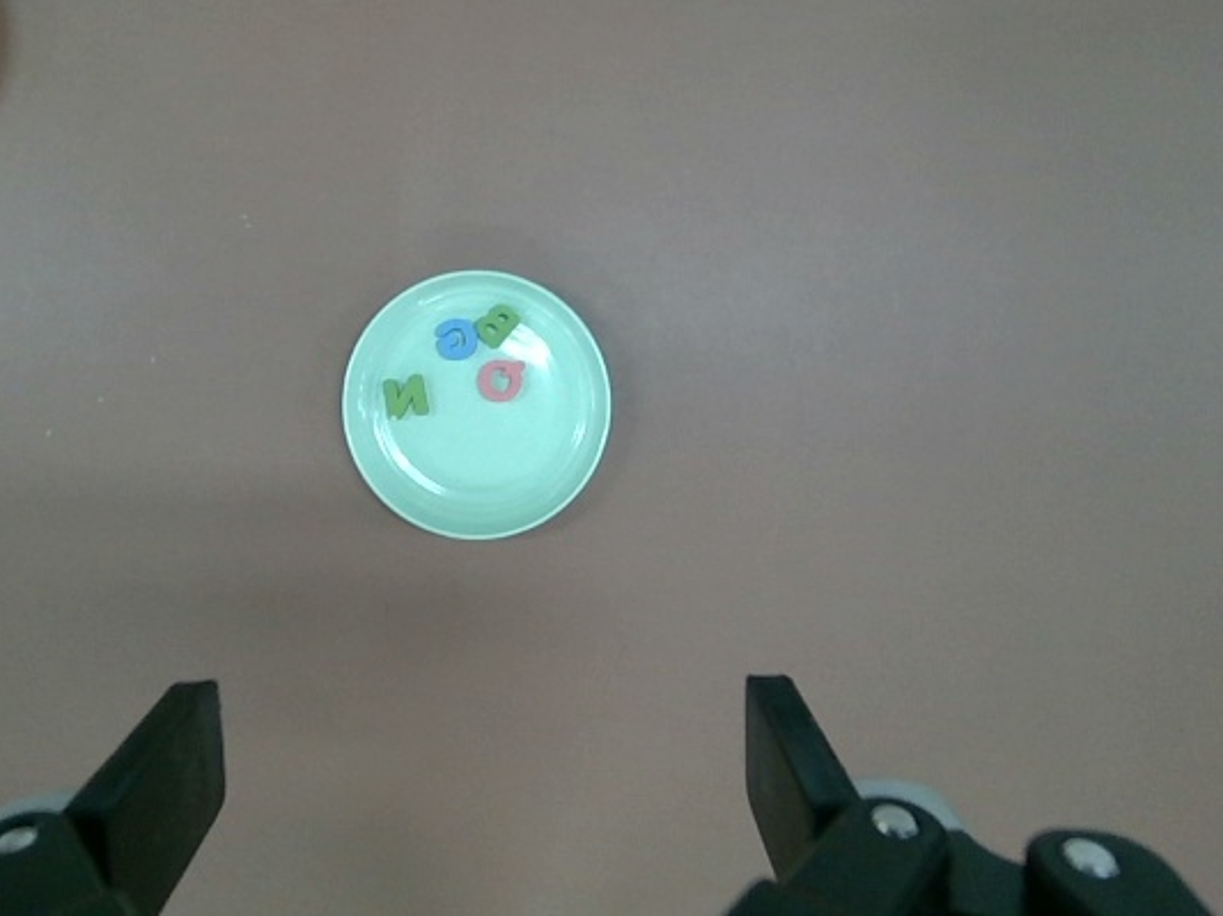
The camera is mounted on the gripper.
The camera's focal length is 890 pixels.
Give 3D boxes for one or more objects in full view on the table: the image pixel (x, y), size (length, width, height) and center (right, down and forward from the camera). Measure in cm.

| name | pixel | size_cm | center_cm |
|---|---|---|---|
| mint green plate | [476, 405] | [19.4, 19.2, 1.8] | [-10.1, -4.0, 66.4] |

